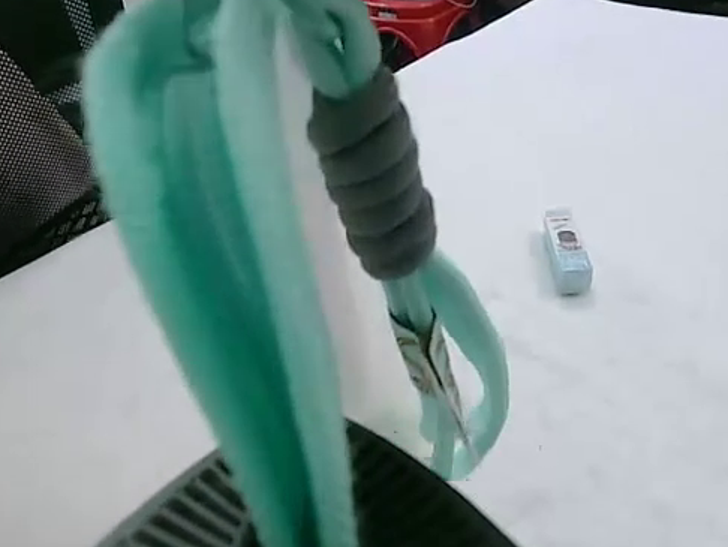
How far off is the small eraser at (x=565, y=254) from whoever took this picture?
[1] 31.7 cm
[2] 53.1 cm
Answer:
1
Does the spot at pixel (x=42, y=47) fall at a range of less than 31 cm from the camera?
[1] No
[2] Yes
Answer:
1
The spot at pixel (x=111, y=418) closer than 77 cm to the lens?
[1] Yes
[2] No
Answer:
1
For the log: distance between the spot at pixel (x=51, y=469) and the small eraser at (x=565, y=254)?
[1] 38.0 cm
[2] 25.5 cm
Answer:
2
Find the depth of the spot at pixel (x=355, y=433).
[1] 12.3 cm
[2] 8.4 cm
Answer:
1
The spot at pixel (x=54, y=18) is less than 110 cm from camera, true?
[1] No
[2] Yes
Answer:
2
